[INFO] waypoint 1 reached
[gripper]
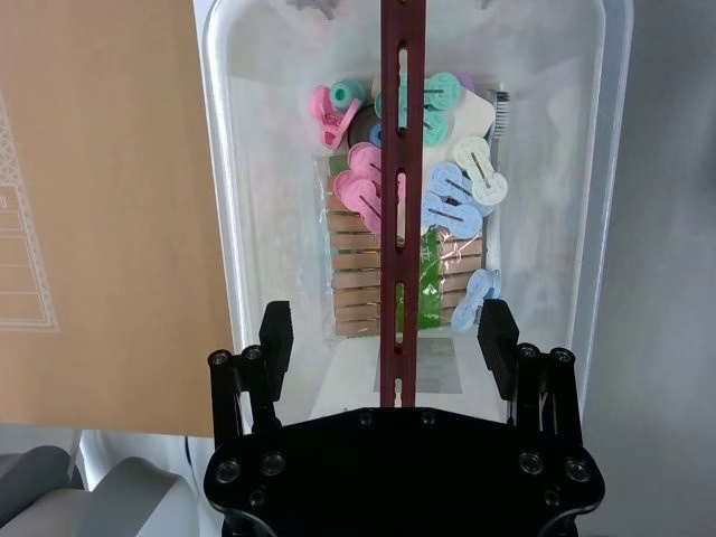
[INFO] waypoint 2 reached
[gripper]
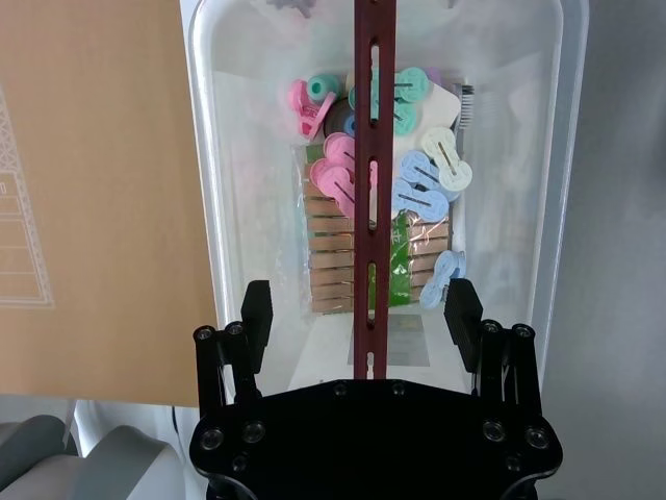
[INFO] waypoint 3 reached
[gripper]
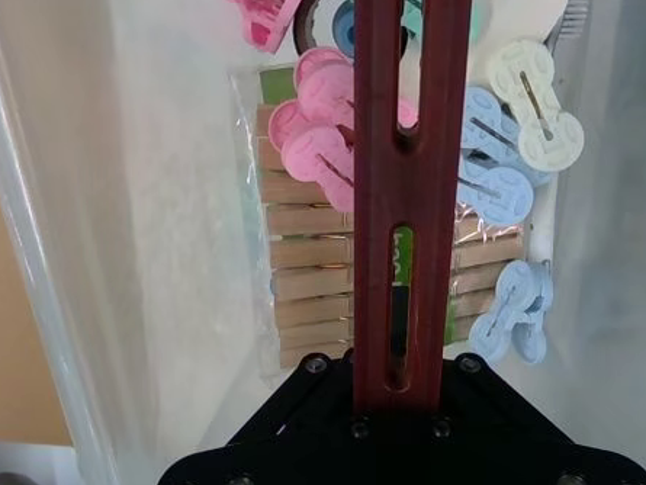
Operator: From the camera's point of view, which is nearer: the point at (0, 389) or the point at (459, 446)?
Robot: the point at (459, 446)
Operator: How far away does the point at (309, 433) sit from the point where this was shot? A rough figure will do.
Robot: approx. 12 cm
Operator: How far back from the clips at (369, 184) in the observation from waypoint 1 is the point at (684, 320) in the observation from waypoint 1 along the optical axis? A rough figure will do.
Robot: approx. 8 cm
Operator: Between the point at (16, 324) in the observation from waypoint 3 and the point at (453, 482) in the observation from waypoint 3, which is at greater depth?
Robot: the point at (16, 324) in the observation from waypoint 3
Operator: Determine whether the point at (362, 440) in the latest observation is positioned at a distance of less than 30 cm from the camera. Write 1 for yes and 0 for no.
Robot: 1
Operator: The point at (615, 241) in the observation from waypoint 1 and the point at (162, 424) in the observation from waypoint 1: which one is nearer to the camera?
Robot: the point at (615, 241) in the observation from waypoint 1
